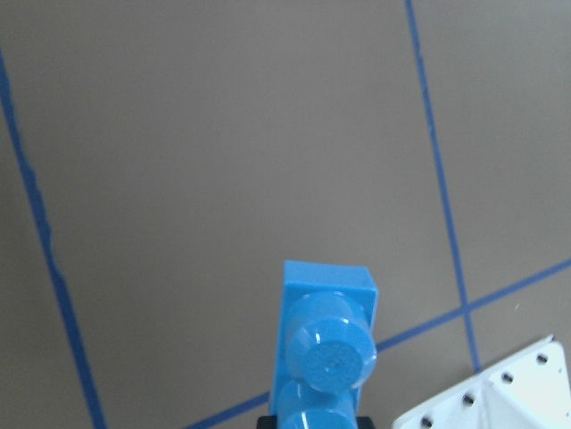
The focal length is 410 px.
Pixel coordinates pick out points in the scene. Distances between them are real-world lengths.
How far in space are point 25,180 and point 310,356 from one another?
1.011ft

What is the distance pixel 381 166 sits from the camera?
451mm

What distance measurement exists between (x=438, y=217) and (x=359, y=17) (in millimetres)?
236

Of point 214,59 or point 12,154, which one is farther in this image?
point 214,59

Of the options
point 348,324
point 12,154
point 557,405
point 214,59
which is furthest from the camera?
point 557,405

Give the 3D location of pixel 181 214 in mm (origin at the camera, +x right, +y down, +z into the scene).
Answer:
(-95, -2, 379)

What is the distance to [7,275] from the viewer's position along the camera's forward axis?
33.3 centimetres

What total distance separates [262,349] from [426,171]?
0.870 feet

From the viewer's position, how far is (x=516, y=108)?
517 millimetres

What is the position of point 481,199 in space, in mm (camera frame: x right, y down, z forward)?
(235, -21, 500)

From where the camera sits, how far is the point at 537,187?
1.746 feet

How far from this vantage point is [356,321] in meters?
0.138

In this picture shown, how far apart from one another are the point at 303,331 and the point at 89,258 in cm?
27.8

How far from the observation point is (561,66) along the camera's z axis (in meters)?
0.545

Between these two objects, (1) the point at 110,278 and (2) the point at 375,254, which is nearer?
(1) the point at 110,278

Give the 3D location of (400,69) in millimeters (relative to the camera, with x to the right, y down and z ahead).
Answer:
(126, -163, 458)

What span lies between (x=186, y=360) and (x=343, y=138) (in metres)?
0.268

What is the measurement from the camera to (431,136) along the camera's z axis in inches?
18.62

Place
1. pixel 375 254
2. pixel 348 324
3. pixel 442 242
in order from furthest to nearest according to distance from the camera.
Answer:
pixel 442 242
pixel 375 254
pixel 348 324

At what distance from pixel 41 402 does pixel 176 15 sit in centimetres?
35.3

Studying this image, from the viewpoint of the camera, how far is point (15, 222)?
1.098 ft

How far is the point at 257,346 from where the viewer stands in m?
0.407

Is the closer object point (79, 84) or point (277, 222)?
point (79, 84)
